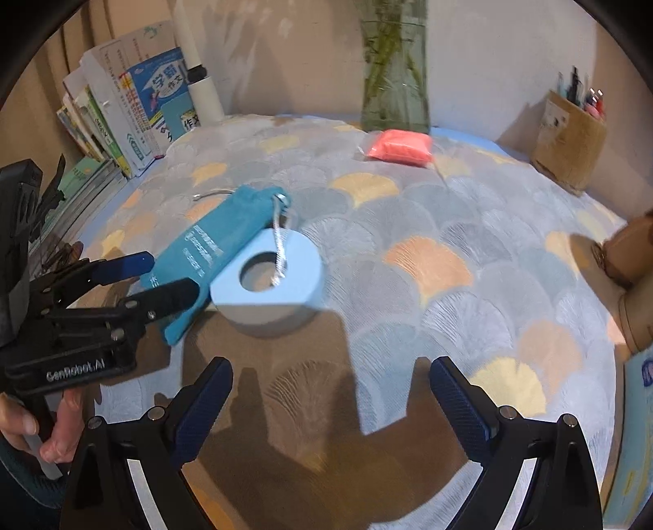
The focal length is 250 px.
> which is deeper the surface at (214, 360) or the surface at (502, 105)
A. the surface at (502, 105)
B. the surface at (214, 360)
A.
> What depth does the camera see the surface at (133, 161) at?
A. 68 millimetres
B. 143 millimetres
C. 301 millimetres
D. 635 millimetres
C.
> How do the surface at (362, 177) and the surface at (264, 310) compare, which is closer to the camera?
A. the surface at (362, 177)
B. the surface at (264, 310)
B.
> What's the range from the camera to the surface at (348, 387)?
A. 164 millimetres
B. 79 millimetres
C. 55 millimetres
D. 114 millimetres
D.
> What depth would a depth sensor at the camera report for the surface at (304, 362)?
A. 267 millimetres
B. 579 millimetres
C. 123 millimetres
C.
